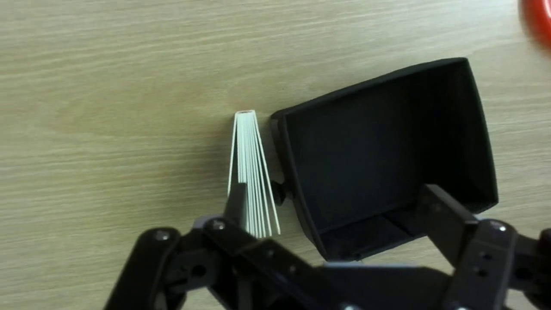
[request] Could you work out the distance between pixel (451, 282) and the small dark knob at (279, 193)? Use centimetres.
[reply] 24 cm
[request] What's the 3D distance pixel (298, 145) to pixel (437, 231)? Use centimetres.
[reply] 18 cm
[request] How far away from the viewer does the small dark knob at (279, 193) sit? Use centimetres.
[reply] 31 cm
[request] how far away is pixel (333, 37) from pixel (126, 204)
Use centimetres.
[reply] 26 cm
[request] Tell me how far it is between pixel (54, 86) and pixel (377, 292). Use centimetres.
[reply] 31 cm
